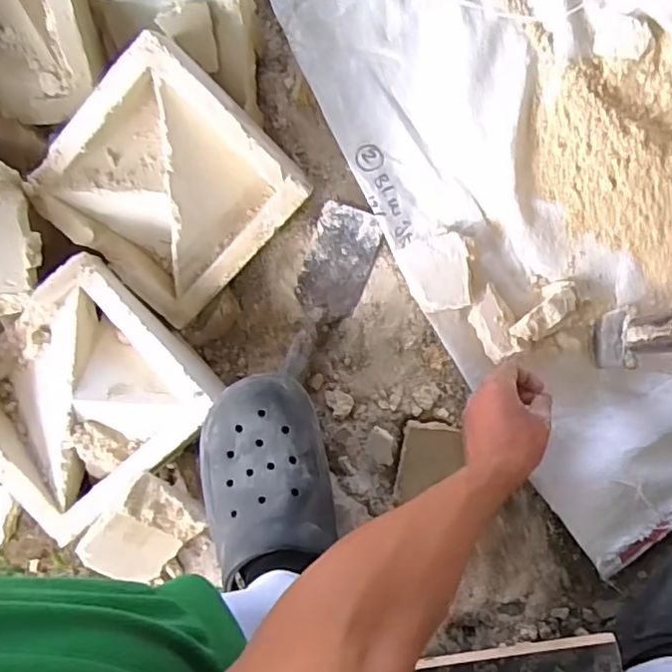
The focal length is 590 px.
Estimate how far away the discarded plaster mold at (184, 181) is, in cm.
59.0
